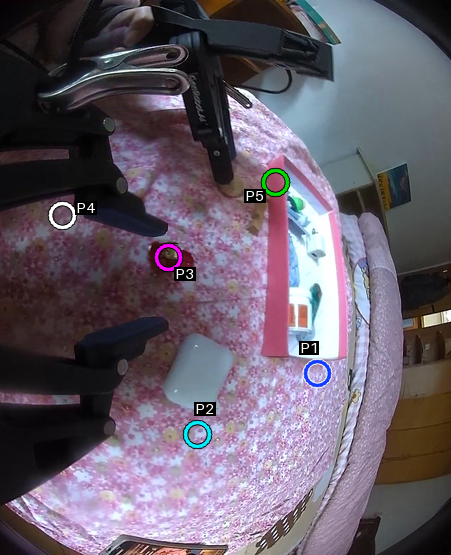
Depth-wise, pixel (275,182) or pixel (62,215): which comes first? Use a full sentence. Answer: Of pixel (275,182) and pixel (62,215), nearest the camera position is pixel (62,215).
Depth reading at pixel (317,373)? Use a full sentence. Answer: In camera coordinates, pixel (317,373) has a depth of 26.5 centimeters.
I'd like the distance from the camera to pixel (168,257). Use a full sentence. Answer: Pixel (168,257) is at a depth of 15.1 centimeters.
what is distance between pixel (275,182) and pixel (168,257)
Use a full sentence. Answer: Between pixel (275,182) and pixel (168,257), the distance is 19.9 centimeters.
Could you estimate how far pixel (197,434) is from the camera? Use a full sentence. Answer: The camera sees pixel (197,434) at a depth of 14.3 centimeters.
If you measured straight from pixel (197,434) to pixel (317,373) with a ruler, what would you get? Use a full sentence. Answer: In the real scene, pixel (197,434) and pixel (317,373) are separated by 20.4 centimeters, point to point.
